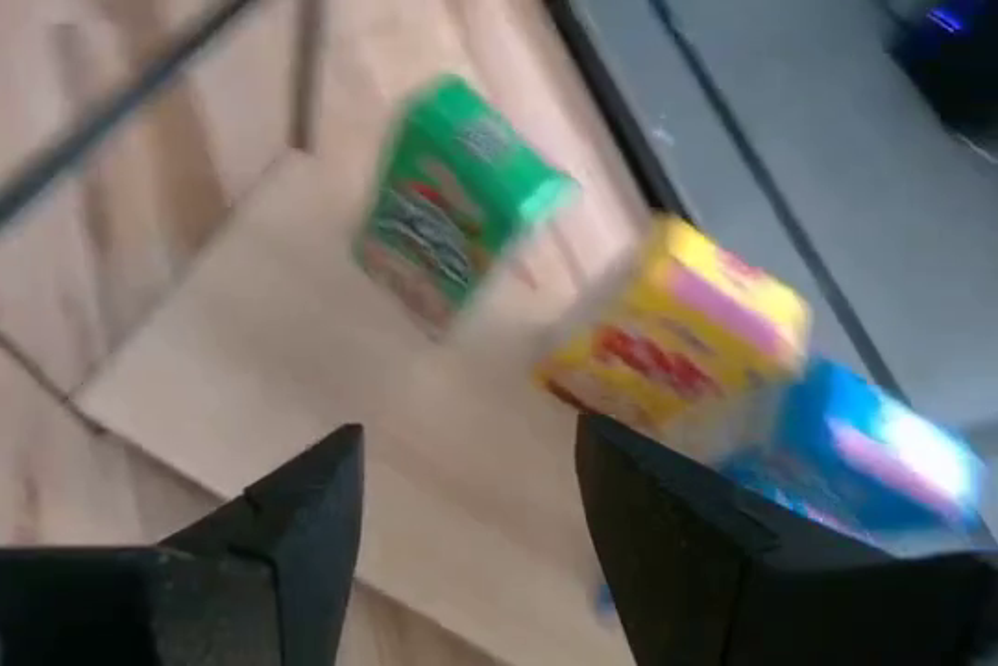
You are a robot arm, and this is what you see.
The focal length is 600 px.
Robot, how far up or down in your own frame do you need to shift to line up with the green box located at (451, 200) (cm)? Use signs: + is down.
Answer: -1.8
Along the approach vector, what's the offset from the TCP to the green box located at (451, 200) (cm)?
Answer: 16.8
